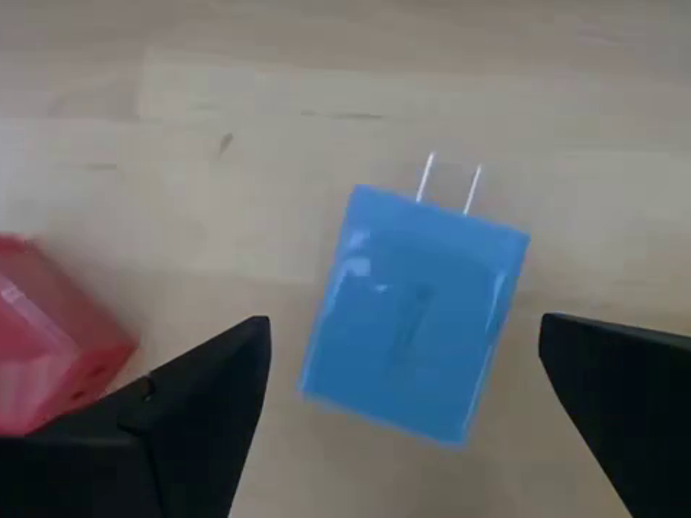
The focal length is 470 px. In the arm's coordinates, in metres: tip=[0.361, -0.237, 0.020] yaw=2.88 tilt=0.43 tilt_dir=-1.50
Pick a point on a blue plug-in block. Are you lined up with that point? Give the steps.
Blue plug-in block: at (413, 334)
Spot straight below the gripper: (412, 336)
Gap right in the picture ~ 0.000 m
Gap up in the picture ~ 0.000 m
Picture right, in the arm's axes = (cos(yaw), sin(yaw)) = (cos(2.88), sin(2.88)) = (-0.966, 0.259)
Picture up, in the arm's axes = (-sin(yaw), cos(yaw)) = (-0.259, -0.966)
Move = gap right * picture right + gap up * picture up = 0.000 * (-0.966, 0.259) + 0.000 * (-0.259, -0.966) = (0.000, 0.000) m
Target = tip + move = (0.361, -0.237) + (0.000, 0.000) = (0.361, -0.237) m
Length of the move = sqrt(0.000**2 + 0.000**2) = 0.000 m
Lined up (within 0.02 m)? 0.000 < 0.02, so yes
